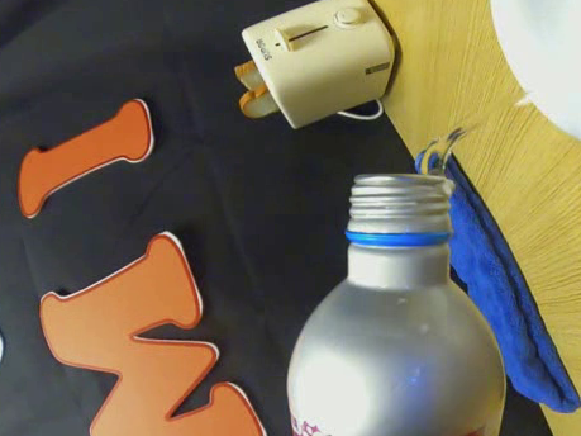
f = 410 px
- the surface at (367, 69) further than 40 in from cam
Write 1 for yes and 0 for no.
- 0
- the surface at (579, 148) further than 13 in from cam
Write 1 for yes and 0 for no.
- 0
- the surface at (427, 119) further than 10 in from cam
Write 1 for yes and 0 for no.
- 1
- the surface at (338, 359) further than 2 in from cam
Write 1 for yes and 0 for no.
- 1
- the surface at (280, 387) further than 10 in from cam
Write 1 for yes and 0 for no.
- 1
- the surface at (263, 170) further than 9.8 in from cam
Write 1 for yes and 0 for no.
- 1
